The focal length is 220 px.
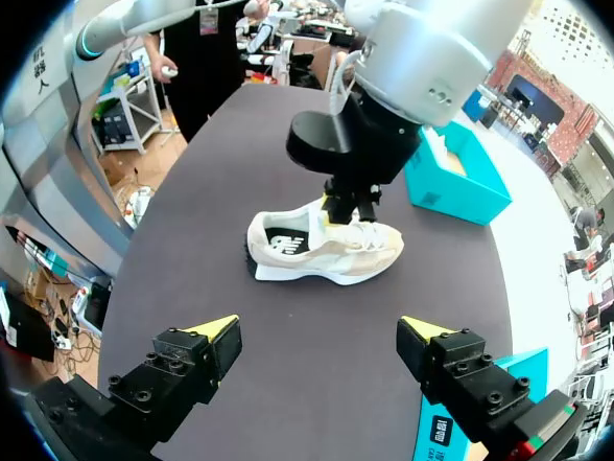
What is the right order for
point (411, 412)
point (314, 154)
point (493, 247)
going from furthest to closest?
point (493, 247)
point (411, 412)
point (314, 154)

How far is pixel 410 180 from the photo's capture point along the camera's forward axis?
539mm

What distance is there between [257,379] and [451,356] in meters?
0.33

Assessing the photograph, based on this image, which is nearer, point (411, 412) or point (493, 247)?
point (411, 412)

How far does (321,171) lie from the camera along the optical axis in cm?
20.0

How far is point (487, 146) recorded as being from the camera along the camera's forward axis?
2.65m

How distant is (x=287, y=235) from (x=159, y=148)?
198.9cm

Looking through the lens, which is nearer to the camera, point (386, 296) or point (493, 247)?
point (386, 296)

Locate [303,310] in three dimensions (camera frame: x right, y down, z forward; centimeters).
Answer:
(-0.7, 13.7, 35.8)

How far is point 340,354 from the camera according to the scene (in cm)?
32.3

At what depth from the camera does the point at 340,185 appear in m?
0.23

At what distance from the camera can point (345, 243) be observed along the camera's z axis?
33.1cm

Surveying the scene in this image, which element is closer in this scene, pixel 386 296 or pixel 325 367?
pixel 325 367

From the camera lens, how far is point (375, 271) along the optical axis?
37.8 centimetres

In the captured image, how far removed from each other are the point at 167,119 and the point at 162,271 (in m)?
2.40

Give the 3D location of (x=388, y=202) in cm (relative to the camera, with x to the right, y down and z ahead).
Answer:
(20.1, -7.1, 51.4)

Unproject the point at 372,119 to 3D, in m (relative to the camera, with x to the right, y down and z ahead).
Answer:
(0.053, -0.092, 0.160)

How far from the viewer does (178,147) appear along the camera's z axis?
1.62 metres

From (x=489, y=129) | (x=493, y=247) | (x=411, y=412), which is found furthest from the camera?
(x=489, y=129)

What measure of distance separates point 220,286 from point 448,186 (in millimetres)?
539

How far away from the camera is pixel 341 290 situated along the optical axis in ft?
1.26

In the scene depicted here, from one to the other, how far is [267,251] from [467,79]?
306 millimetres

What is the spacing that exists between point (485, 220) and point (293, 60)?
225.6 cm
